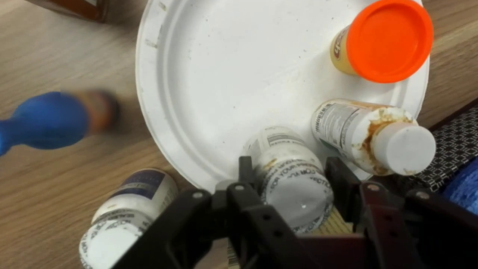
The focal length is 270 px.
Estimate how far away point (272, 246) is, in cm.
8.1
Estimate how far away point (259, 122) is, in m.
0.226
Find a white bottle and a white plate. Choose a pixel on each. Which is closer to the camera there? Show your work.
White bottle: at (127, 214), depth: about 15.5 cm
White plate: at (238, 75), depth: about 21.6 cm
Depths: 15.5 < 21.6
Answer: white bottle
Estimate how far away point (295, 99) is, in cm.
22.4
